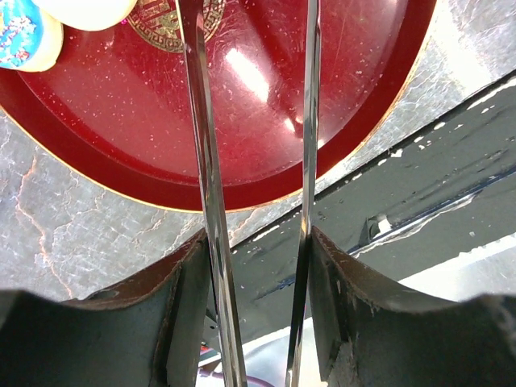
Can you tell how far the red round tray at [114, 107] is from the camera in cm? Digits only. 23.9
